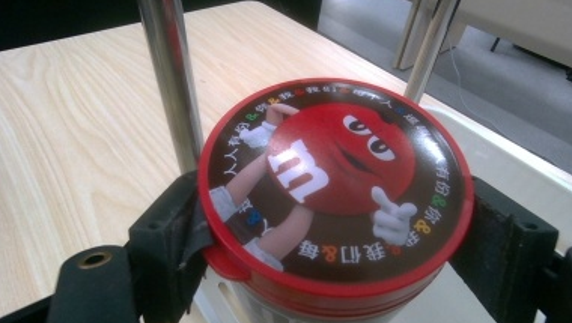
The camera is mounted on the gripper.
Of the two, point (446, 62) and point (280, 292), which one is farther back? point (446, 62)
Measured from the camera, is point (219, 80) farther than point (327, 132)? Yes
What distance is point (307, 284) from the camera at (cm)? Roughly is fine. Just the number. 6
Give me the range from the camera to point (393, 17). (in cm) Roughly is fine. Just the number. 208
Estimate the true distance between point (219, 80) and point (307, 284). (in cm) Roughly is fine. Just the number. 35
